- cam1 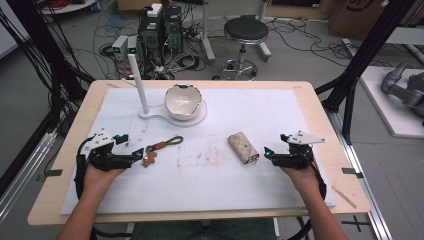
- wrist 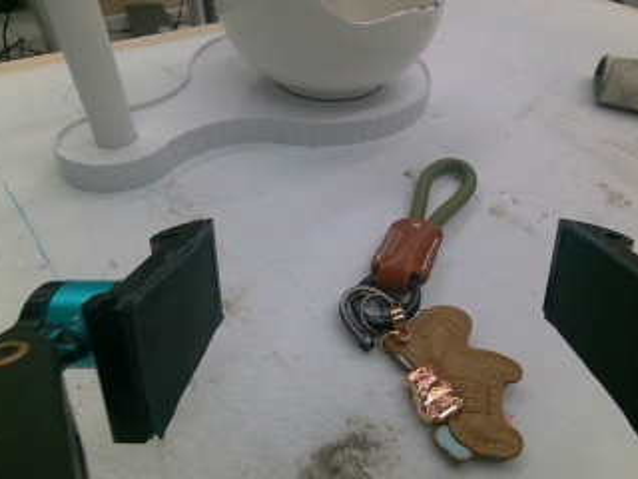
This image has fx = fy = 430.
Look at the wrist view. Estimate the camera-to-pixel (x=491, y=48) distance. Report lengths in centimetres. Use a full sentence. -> The estimated depth of pixel (x=491, y=48) from the camera is 39.6 cm.
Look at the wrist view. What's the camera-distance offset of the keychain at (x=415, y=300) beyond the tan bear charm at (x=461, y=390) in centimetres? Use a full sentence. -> Behind the tan bear charm at (x=461, y=390), at a greater camera distance, sits the keychain at (x=415, y=300), by 2.3 cm.
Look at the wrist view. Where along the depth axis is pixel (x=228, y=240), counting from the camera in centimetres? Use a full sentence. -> The camera sees pixel (x=228, y=240) at a depth of 19.9 cm.
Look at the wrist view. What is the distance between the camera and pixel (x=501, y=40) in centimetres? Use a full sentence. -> Pixel (x=501, y=40) appears at a camera distance of 41.3 cm.
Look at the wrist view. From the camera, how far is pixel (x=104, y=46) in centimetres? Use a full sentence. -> The camera is separated from pixel (x=104, y=46) by 20.0 cm.
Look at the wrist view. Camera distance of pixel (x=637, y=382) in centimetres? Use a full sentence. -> Pixel (x=637, y=382) is at a depth of 7.3 cm.
